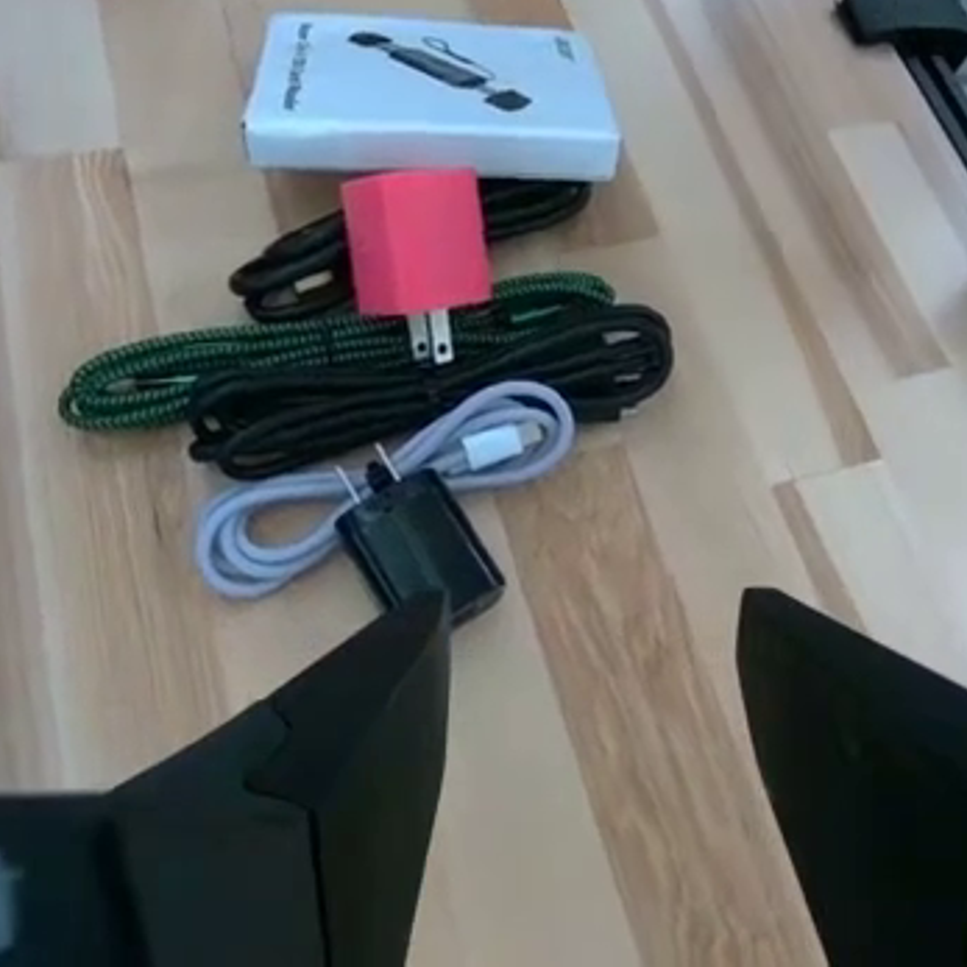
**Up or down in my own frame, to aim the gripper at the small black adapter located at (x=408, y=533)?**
down

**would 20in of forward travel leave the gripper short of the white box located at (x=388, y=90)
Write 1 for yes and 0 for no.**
0

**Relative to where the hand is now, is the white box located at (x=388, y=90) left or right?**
left

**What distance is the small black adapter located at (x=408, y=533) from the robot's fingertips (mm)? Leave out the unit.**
135

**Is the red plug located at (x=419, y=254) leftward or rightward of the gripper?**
left

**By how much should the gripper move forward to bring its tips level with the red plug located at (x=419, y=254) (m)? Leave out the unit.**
0.162

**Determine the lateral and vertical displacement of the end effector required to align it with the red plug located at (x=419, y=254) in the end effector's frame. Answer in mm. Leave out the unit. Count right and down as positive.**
(-39, -27)

